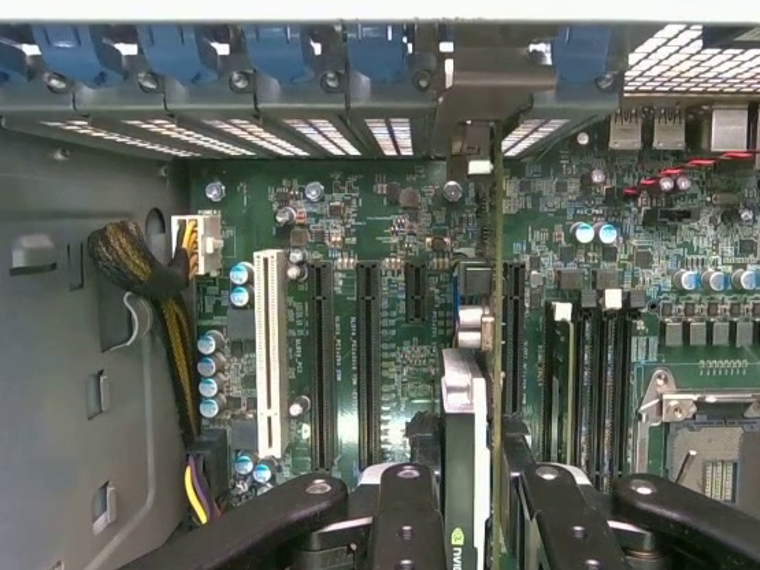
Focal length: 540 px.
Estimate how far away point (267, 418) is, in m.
0.222
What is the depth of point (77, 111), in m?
0.122
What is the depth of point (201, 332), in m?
0.232
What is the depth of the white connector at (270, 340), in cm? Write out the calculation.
Actual size ≈ 8.6 cm
Edge pixels: (269, 249), (273, 456)
Apparent size = √((273 − 269)² + (456 − 249)²) = 207 px
Depth = focal length × actual size ÷ apparent size = 540 × 8.6 ÷ 207 = 22.4 cm
